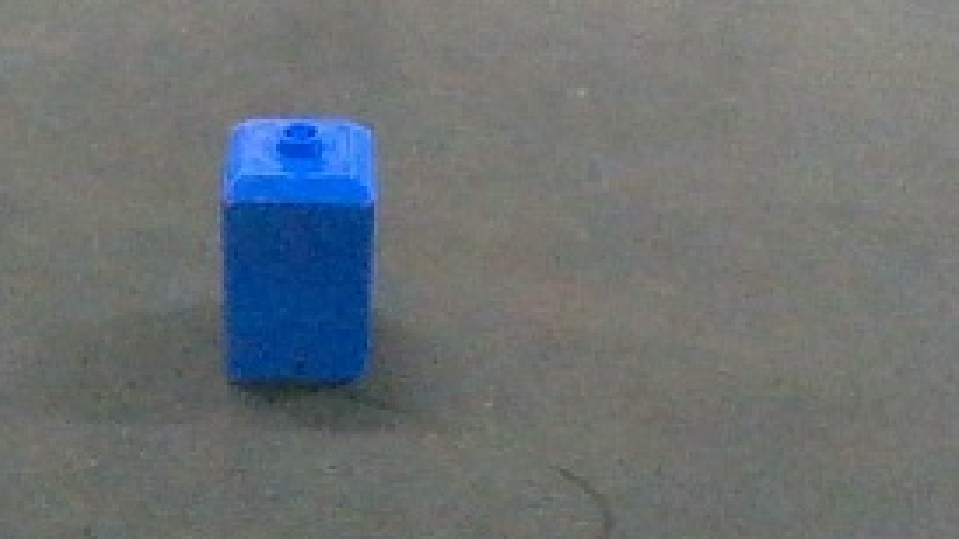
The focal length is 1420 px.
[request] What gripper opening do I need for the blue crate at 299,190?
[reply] Something like 44 mm.
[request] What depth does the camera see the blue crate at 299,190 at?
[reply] Close to 417 mm.
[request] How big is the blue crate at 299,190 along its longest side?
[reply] around 83 mm
